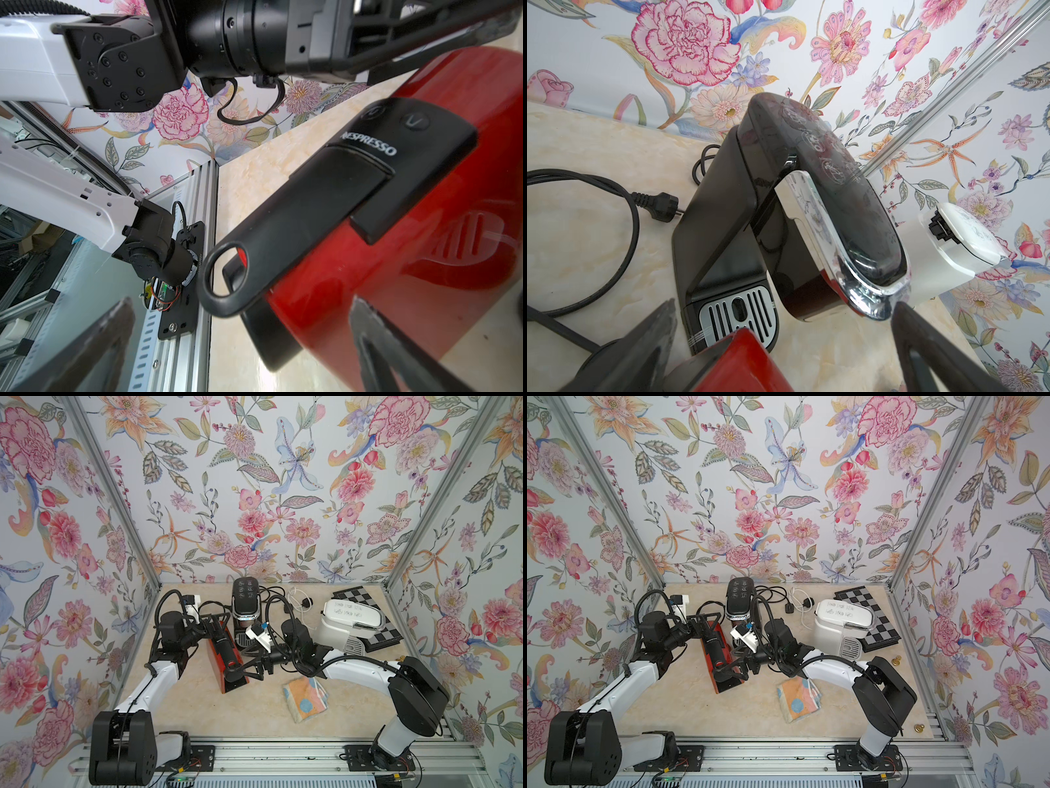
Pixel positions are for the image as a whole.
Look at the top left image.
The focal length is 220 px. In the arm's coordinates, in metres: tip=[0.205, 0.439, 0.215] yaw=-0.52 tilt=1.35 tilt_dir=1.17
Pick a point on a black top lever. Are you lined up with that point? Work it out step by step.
Black top lever: at (324, 204)
Going straight down, the gripper lands at: (242, 313)
Error right in the picture ≈ 0.048 m
Error up in the picture ≈ 0.035 m
Picture right, in the arm's axes = (cos(yaw), sin(yaw)) = (cos(-0.52), sin(-0.52)) = (0.868, -0.497)
Picture up, in the arm's axes = (-sin(yaw), cos(yaw)) = (0.497, 0.868)
Move = error right · picture right + error up · picture up = 0.048 · (0.868, -0.497) + 0.035 · (0.497, 0.868) = (0.059, 0.007) m
New position = tip + move = (0.205, 0.439) + (0.059, 0.007) = (0.264, 0.446) m
Distance to move = √(0.059² + 0.007²) = 0.059 m
Lined up (within 0.02 m)? 0.059 ≥ 0.02, so no
